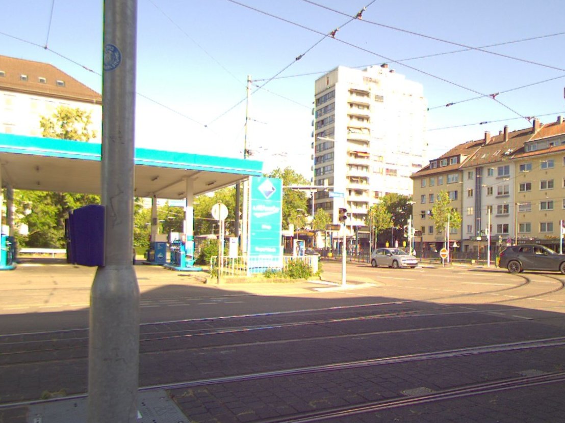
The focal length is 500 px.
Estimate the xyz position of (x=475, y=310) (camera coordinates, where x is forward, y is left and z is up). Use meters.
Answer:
(9.99, -4.01, -1.99)

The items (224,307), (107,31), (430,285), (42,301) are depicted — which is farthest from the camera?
(430,285)

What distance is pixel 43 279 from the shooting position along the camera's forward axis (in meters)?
17.5

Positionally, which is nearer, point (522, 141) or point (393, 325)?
point (393, 325)

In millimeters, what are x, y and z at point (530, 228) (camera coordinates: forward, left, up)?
(66720, -34452, -2185)

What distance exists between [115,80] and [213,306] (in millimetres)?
9783

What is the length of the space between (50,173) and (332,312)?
23.2 meters

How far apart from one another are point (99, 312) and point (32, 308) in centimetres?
191

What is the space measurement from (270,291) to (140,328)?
7.69 meters

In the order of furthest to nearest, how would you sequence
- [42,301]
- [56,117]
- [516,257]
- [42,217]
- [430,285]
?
[56,117] > [42,217] > [516,257] > [430,285] > [42,301]

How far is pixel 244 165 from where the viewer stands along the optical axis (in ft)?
79.8

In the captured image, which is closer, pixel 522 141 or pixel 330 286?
pixel 330 286

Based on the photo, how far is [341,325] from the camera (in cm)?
810

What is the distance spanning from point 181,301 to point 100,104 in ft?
37.3

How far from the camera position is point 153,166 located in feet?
80.9

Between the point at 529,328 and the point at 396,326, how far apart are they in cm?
218

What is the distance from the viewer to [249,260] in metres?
19.8

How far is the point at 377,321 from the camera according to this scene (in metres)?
8.60

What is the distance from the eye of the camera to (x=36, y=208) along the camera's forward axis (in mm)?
51809

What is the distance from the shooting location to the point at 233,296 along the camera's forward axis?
1361 centimetres

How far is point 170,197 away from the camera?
142ft

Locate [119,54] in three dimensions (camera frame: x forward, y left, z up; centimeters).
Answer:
(173, 52, 49)

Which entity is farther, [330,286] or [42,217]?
[42,217]
